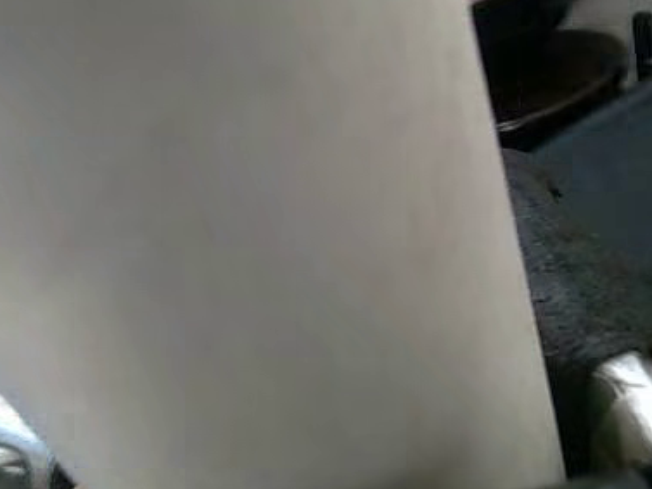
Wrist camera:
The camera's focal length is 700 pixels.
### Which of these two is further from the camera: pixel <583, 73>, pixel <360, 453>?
Pixel <583, 73>.

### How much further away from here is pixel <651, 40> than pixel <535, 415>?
~29.1 inches.

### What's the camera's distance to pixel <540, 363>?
~2.8 inches.

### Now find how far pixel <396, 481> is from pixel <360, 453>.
~0.2 inches.

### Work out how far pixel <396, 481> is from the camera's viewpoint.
~2.6 inches.

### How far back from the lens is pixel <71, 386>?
~2.3 inches.

